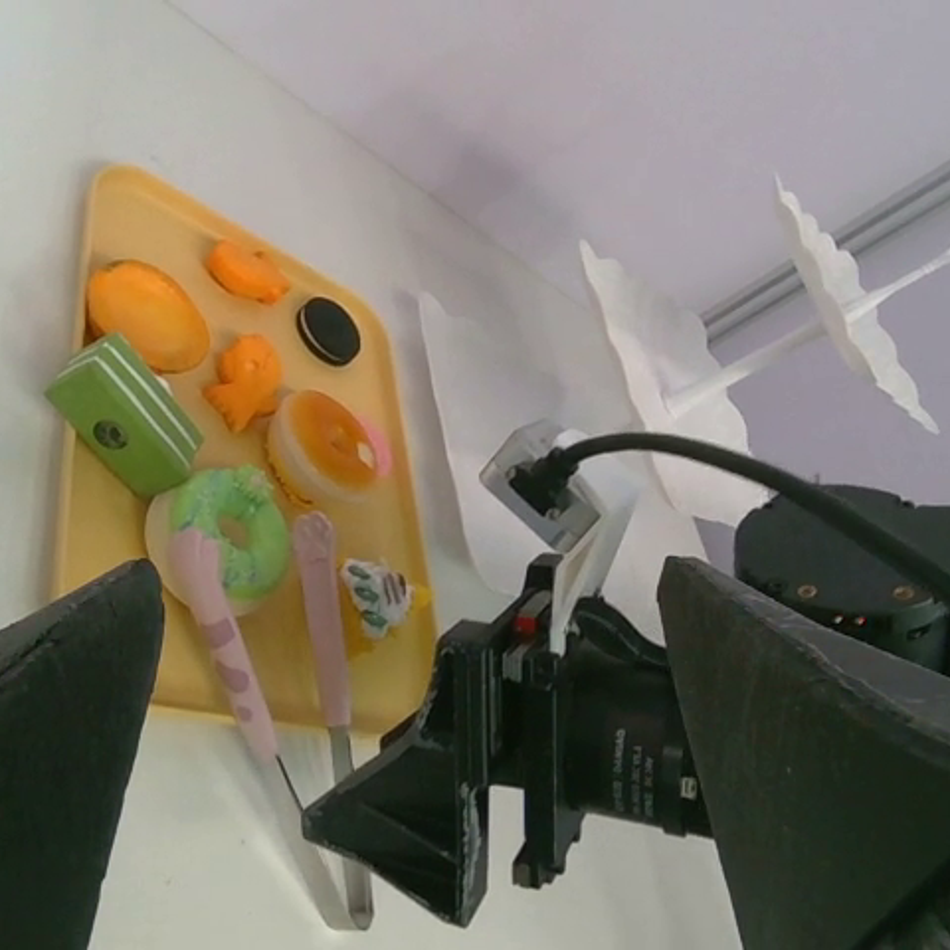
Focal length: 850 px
1. Suppose another picture is butted against this photo's right edge. Is the green donut seen at (220, 495) nearer that shared border than the opposite edge?
No.
2. If you swept your eyes up from the bottom edge of the picture, which of the green donut seen at (220, 495) or the black round seen at (331, 335) would you come to first?
The green donut.
3. To get the yellow tray seen at (151, 226) out of the picture by the longest sideways route, do I slide it left or right?
Right.
